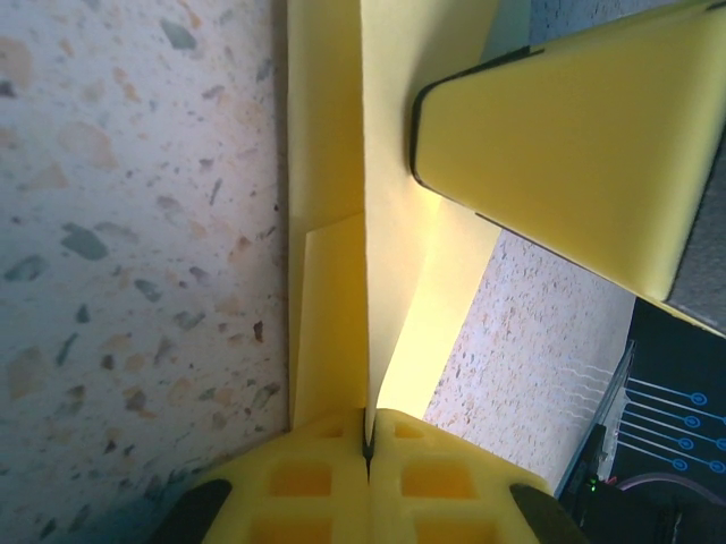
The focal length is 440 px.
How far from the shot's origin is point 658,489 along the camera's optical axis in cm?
38.9

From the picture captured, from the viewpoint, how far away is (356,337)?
0.276 ft

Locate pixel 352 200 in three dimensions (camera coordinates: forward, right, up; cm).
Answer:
(7.4, -0.2, 1.2)

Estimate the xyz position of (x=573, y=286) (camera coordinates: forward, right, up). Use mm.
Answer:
(246, 118, -8)

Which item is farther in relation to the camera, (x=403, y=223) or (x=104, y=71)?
(x=403, y=223)

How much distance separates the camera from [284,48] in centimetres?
6.4

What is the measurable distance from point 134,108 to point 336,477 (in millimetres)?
56

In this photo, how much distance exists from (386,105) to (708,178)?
4.6 centimetres

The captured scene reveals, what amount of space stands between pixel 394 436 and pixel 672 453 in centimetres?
75.4

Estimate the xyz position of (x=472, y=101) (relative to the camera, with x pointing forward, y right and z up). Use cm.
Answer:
(6.4, 1.6, 2.5)

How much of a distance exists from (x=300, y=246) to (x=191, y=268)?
19 millimetres

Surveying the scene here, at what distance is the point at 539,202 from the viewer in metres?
0.062

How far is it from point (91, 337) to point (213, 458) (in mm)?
29

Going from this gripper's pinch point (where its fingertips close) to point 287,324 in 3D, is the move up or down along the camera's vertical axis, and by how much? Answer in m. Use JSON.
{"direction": "up", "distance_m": 0.025}

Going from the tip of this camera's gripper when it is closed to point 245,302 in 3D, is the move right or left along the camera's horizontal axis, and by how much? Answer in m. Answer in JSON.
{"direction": "left", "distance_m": 0.019}

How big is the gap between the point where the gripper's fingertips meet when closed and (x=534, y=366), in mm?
146

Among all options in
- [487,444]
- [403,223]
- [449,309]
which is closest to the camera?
[403,223]

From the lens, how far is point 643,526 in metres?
0.361

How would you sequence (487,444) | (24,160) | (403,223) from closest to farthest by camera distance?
(24,160), (403,223), (487,444)

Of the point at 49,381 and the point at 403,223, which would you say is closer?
the point at 49,381

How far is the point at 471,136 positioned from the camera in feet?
0.216

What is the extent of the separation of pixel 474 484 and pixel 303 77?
6.5cm

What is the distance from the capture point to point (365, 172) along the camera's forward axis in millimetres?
74

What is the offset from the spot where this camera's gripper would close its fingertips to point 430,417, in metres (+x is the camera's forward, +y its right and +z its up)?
(0.037, 0.019, -0.009)

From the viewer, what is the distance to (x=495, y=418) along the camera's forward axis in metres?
0.181

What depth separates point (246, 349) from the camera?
0.070m

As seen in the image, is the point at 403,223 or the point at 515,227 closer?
the point at 515,227
